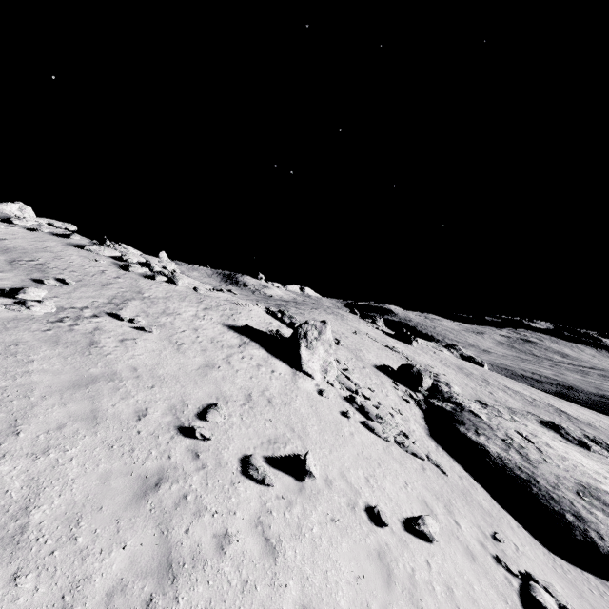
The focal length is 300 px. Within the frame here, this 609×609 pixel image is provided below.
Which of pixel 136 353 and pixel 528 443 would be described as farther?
pixel 528 443

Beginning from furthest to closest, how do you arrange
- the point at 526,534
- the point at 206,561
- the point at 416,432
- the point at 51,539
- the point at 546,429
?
1. the point at 546,429
2. the point at 416,432
3. the point at 526,534
4. the point at 206,561
5. the point at 51,539

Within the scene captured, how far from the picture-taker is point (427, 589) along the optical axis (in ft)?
24.5

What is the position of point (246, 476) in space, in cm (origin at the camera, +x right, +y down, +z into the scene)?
(-155, 463, 820)

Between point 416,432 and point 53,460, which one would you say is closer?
point 53,460

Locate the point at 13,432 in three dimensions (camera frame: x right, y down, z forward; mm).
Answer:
(-6340, 2791, 6641)

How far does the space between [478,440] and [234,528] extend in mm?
17142

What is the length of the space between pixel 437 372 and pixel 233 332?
33728 millimetres

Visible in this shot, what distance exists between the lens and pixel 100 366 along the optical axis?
998 centimetres

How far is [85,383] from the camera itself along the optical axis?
29.4 ft

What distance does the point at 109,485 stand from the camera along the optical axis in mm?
6371

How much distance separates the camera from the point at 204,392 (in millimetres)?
11016

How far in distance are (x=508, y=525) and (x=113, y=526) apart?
14839mm

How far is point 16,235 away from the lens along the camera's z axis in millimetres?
17688

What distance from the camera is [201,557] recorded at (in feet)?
19.0

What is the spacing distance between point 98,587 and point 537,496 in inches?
715

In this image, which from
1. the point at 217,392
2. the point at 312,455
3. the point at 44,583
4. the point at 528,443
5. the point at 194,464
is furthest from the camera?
the point at 528,443

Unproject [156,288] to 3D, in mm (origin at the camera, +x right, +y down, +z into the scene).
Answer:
(-9195, -976, 18922)

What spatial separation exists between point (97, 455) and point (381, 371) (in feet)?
78.4

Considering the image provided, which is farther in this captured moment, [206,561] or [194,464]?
[194,464]

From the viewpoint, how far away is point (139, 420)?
334 inches

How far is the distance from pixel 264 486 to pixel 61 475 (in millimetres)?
4541

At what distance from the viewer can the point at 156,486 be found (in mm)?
6777
